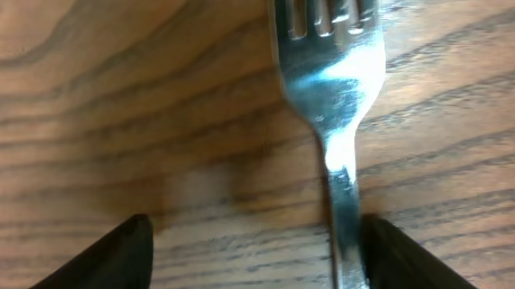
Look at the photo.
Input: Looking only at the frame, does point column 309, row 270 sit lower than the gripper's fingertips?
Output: Yes.
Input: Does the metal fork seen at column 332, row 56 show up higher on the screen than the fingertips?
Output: Yes.
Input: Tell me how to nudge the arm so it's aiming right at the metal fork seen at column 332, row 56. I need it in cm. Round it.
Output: Right by 2 centimeters, then up by 4 centimeters.
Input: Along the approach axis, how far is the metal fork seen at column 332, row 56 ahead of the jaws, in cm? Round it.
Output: 1 centimeter.
